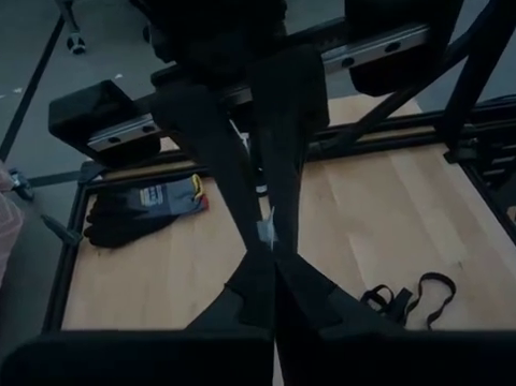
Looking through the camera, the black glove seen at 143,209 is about 63 centimetres away.
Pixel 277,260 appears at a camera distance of 9 centimetres.
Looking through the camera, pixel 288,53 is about 14 centimetres away.
